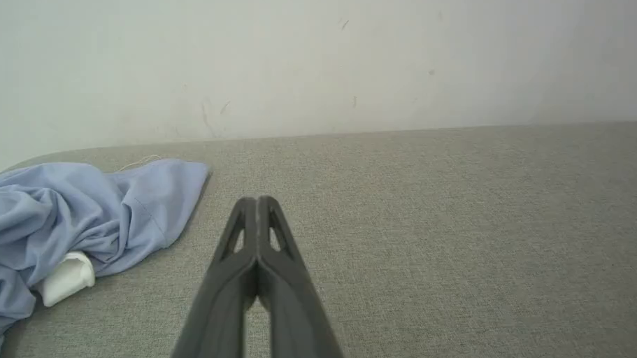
Prompt: Work out how much farther the point at <501, 132> lies from the camera than the white collar @ <67, 278> does. A rough figure will do. Use a full sentence.
Response: Compared with the white collar @ <67, 278>, the point at <501, 132> is farther from the lens by 11 inches.

Prompt: Need to know if the point at <454, 335> is further from the camera than the point at <580, 42>.
Response: No.

Prompt: Which is further into the scene, the point at <461, 245> or the point at <608, 41>? Use a full sentence.
Response: Between the point at <461, 245> and the point at <608, 41>, the more distant from the lens is the point at <608, 41>.

Prompt: Given the point at <542, 276> and the point at <300, 32>, return the one closer to the camera. Use a full sentence.
Response: Of the point at <542, 276> and the point at <300, 32>, the shallower in depth is the point at <542, 276>.

Prompt: What's the distance between the point at <542, 276> and the white collar @ <67, 278>? A rough figure will do. Use a full sentence.
Response: The segment joining the point at <542, 276> and the white collar @ <67, 278> has a length of 14 inches.

Prompt: Could you work out the distance between the point at <501, 132> and the point at <454, 335>? A rough figure will do. Use a full sentence.
Response: The 3D distance between the point at <501, 132> and the point at <454, 335> comes to 14 inches.

Prompt: If you stretched a string from the point at <461, 245> straight to the point at <580, 42>, how long would it be? A rough figure will do. Use a full sentence.
Response: Measured point to point, the point at <461, 245> and the point at <580, 42> are 20 inches apart.

